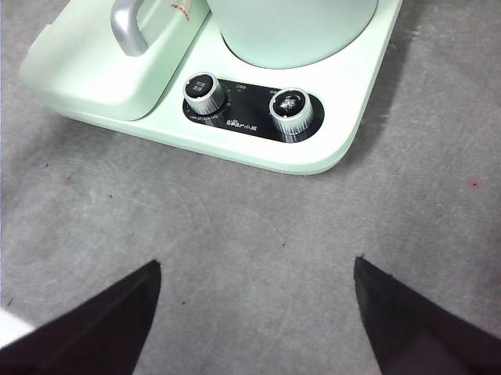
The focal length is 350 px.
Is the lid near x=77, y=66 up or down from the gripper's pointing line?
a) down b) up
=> b)
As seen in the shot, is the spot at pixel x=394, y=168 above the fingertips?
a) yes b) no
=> a)
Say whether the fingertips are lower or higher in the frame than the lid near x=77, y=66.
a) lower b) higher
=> a)
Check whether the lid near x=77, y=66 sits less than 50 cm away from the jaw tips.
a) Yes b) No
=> a)
